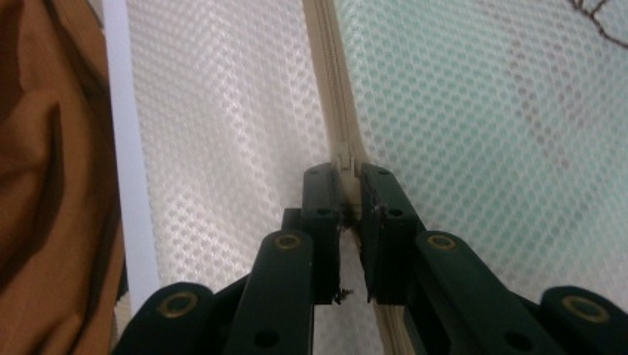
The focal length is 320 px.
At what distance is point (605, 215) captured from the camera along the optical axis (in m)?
0.12

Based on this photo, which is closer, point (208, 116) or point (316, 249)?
point (316, 249)

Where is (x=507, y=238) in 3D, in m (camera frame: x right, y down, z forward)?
(0.073, 0.023, 0.121)

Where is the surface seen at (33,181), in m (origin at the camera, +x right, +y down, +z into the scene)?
(-0.158, 0.002, 0.180)

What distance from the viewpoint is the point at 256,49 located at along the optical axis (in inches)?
5.36

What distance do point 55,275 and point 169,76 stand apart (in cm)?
13.3

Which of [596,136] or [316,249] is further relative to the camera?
[596,136]

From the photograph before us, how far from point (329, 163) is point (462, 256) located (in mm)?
53

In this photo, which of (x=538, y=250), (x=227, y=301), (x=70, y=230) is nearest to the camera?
(x=227, y=301)

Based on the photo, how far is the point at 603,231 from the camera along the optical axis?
119 mm

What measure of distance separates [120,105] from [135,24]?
0.123 feet

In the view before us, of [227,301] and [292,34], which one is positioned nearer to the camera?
[227,301]

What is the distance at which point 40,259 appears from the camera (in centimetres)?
18.0

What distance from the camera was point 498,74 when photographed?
0.13 m

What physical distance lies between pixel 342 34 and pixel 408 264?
8.7 cm

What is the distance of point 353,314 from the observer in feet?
0.30

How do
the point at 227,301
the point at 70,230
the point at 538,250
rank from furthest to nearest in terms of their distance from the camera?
the point at 70,230 > the point at 538,250 > the point at 227,301

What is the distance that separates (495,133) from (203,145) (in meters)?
0.12

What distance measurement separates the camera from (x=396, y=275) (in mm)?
73

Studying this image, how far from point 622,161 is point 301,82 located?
0.414 feet

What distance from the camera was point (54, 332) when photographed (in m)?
0.18

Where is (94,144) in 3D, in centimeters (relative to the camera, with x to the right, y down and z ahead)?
(-13.2, -2.0, 19.3)

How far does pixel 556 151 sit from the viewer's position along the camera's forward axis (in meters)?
0.12
